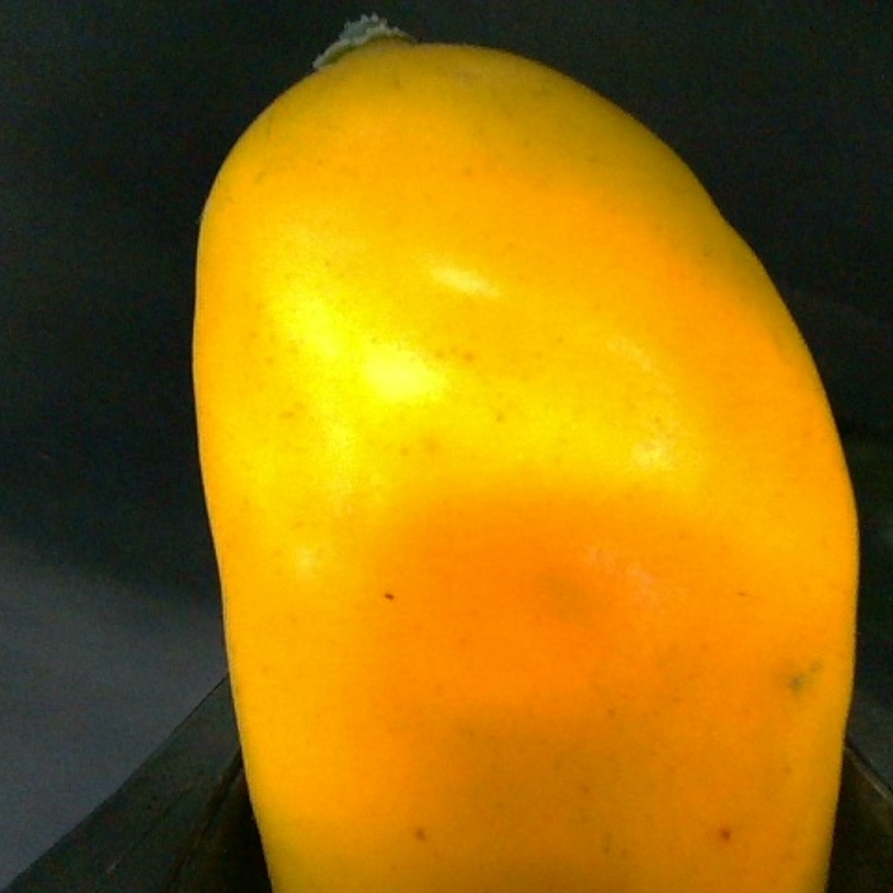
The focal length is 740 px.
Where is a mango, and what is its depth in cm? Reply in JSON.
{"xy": [527, 486], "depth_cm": 5.7}
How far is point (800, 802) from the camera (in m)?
0.063
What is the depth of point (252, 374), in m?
0.062
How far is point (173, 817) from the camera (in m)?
0.062
